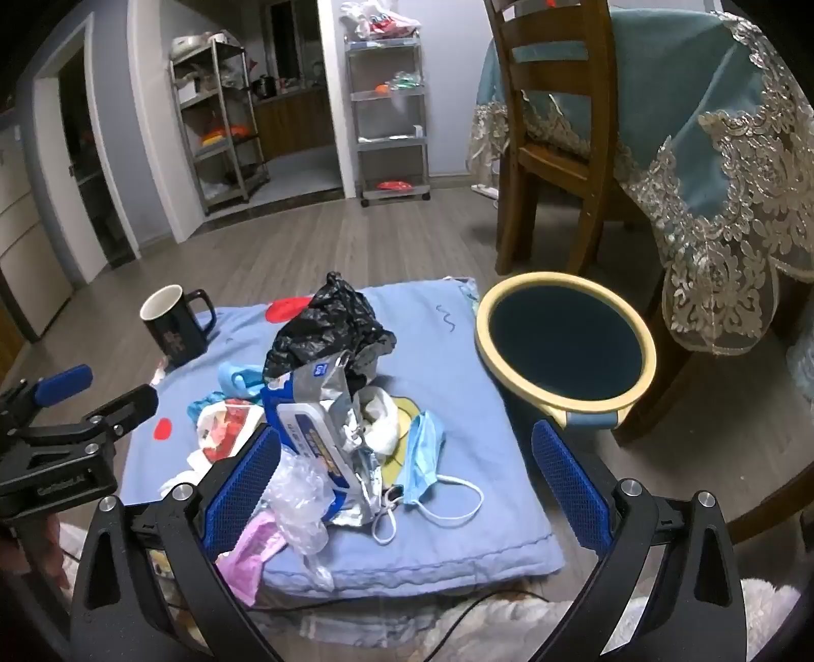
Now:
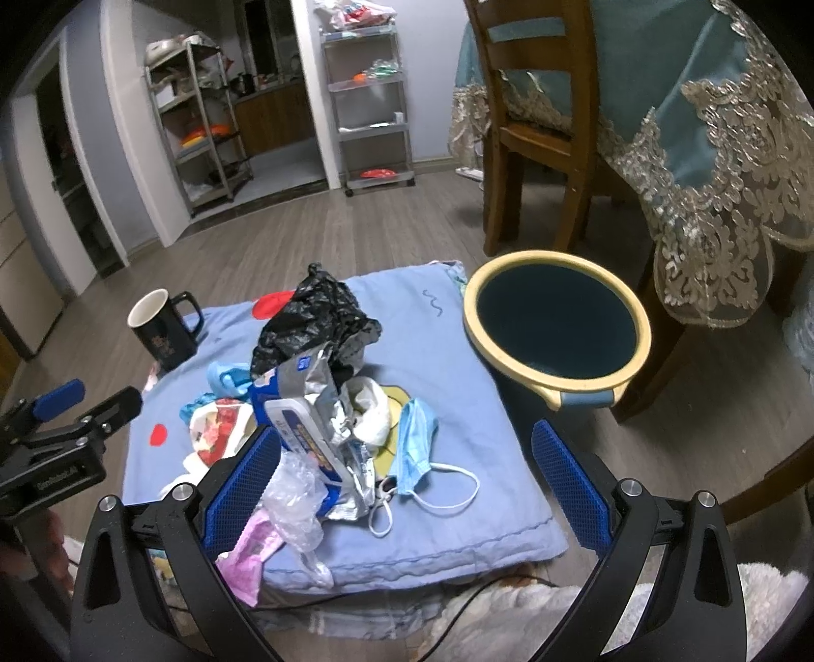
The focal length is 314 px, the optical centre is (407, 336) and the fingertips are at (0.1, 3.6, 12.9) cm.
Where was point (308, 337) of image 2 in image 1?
[323, 344]
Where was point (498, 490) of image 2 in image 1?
[502, 504]
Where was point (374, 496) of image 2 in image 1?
[380, 504]
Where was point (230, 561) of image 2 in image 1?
[230, 560]
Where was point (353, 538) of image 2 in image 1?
[356, 544]
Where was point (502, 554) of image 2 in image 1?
[503, 567]
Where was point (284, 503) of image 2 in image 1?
[292, 506]
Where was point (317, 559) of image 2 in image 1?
[319, 563]
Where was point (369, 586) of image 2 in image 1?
[367, 593]
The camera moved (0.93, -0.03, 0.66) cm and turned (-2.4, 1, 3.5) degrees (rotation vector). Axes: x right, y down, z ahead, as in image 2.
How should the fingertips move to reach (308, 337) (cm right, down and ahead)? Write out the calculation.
In image 1: (323, 344)
Lens distortion: too large to triangulate
Estimated depth ≈ 30.0 cm
Right of the camera ≈ -9.8 cm
Down from the camera ≈ 0.2 cm
From the fingertips = (right, down, depth) - fingertips = (-9.8, 0.2, 30.0) - (0.1, 3.6, 12.9) = (-9.9, -3.4, 17.1) cm
Between the fingers? no
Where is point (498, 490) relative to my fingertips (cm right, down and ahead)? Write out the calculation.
In image 1: (502, 504)
Lens distortion: too large to triangulate
Estimated depth ≈ 25.2 cm
Right of the camera ≈ 8.2 cm
Down from the camera ≈ 14.0 cm
From the fingertips = (right, down, depth) - fingertips = (8.2, 14.0, 25.2) - (0.1, 3.6, 12.9) = (8.1, 10.4, 12.3) cm
Between the fingers? no
